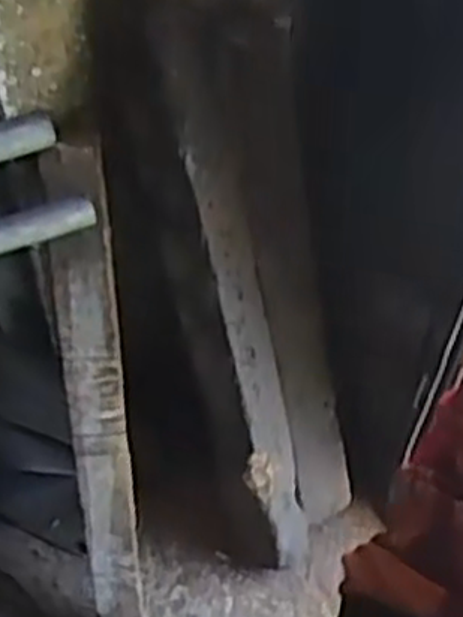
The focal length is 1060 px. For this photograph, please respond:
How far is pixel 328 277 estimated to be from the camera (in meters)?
1.17

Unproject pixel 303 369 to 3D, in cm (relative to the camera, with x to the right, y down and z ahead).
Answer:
(8.5, 7.2, 124.3)

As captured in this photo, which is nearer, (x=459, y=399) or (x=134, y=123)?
(x=459, y=399)

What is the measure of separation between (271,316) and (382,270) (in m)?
0.13

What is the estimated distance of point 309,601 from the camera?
51.93 inches

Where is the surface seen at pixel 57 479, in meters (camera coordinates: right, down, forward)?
(-0.221, 0.219, 1.332)

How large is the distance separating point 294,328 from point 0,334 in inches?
13.38

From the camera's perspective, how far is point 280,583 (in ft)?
4.30

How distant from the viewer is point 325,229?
1125 mm

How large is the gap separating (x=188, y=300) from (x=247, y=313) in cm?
6.9

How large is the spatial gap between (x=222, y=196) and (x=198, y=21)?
0.16 m

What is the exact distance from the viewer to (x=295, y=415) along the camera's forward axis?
4.194 ft

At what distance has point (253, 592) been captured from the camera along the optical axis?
1312mm

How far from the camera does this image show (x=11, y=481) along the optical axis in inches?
51.72

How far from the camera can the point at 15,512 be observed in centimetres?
131.5

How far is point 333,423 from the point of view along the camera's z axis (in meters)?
1.29

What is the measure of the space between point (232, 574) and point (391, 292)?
416 millimetres

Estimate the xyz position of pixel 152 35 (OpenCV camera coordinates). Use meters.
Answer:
(-0.066, -0.225, 0.904)

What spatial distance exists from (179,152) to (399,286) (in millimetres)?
349
